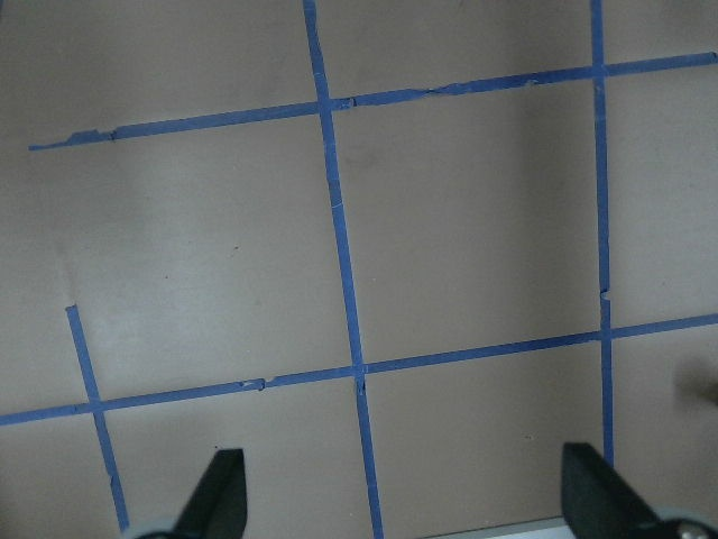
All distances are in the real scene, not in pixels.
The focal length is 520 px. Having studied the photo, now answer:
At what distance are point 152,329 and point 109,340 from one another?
40mm

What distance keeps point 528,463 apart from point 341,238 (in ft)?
0.98

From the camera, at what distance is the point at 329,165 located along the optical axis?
1.482ft

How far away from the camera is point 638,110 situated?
1.499ft

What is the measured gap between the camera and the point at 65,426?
1.598ft

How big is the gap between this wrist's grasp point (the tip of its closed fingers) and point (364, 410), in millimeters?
351

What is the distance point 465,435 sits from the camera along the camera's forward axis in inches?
20.28

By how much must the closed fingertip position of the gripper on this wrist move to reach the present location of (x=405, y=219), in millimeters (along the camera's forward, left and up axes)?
(306, -28, 104)

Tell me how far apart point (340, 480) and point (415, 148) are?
32.8 cm

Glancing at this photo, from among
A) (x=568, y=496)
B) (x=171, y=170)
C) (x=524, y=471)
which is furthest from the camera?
(x=524, y=471)

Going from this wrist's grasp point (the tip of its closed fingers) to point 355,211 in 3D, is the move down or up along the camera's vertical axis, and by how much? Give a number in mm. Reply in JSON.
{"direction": "up", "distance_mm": 110}

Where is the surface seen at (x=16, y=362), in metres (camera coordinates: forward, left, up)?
(0.472, 0.313, -0.083)

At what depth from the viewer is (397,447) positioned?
51.4 cm

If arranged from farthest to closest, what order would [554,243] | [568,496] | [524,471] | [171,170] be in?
[524,471] > [554,243] > [171,170] > [568,496]

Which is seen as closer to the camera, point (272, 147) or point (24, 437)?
point (272, 147)

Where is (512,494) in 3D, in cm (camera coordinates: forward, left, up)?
(53.3, -15.6, -22.9)

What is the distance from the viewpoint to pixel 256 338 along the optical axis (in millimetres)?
482

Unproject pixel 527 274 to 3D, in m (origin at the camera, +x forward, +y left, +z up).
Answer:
(0.484, -0.156, -0.003)

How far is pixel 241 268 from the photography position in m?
0.47

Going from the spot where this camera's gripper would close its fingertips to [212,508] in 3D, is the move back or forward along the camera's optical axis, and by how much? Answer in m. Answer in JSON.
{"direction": "back", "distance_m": 0.045}

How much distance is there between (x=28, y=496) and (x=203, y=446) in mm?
177

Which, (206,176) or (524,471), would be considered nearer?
(206,176)

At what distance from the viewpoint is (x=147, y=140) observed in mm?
438

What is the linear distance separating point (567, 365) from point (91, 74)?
0.50m

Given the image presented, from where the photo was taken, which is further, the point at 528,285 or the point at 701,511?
the point at 701,511

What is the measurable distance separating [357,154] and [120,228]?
0.22 meters

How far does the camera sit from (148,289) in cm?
46.6
